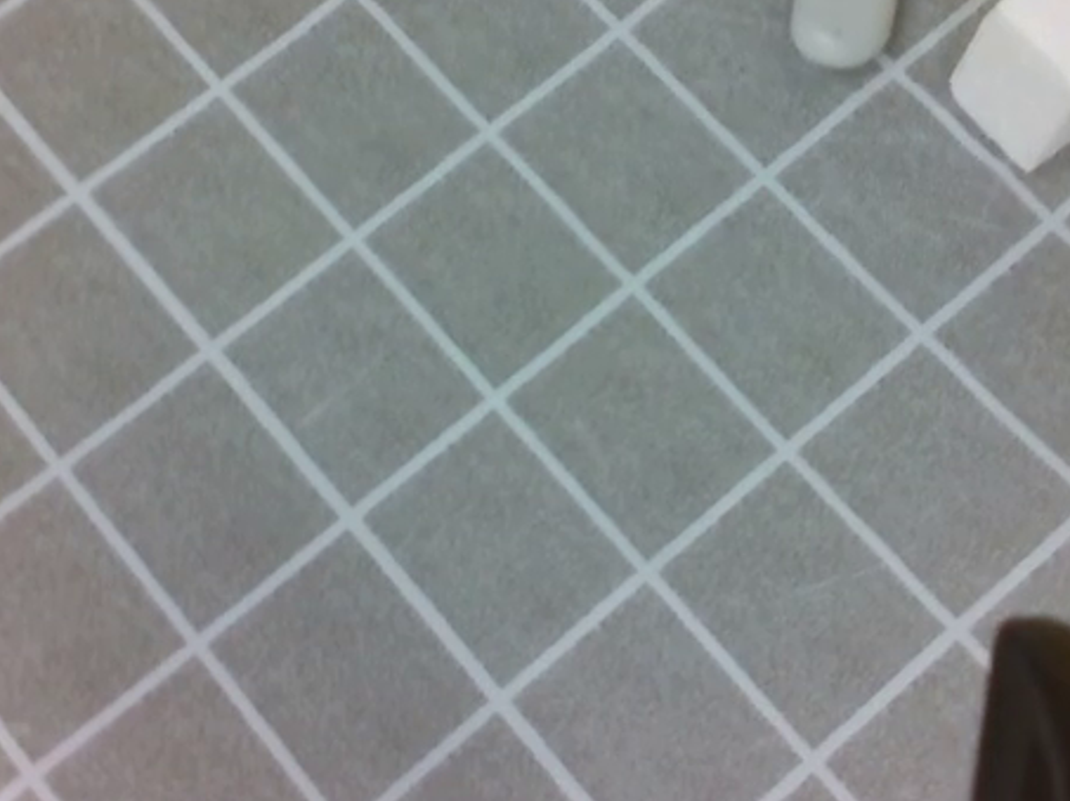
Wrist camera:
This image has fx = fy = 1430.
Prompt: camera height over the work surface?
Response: about 293 mm

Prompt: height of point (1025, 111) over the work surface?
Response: about 19 mm

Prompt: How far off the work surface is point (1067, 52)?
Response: about 36 mm

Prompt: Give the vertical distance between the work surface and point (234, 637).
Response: about 0 mm

